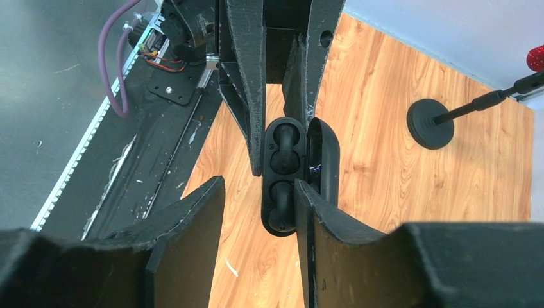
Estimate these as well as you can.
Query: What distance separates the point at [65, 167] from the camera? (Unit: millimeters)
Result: roughly 394 mm
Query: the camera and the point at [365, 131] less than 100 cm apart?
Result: yes
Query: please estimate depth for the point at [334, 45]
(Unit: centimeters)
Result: roughly 56.7 cm
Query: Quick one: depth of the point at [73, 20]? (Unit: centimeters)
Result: roughly 44.4 cm
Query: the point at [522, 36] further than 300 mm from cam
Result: yes
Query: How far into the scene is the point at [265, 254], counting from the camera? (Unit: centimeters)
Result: roughly 43.9 cm
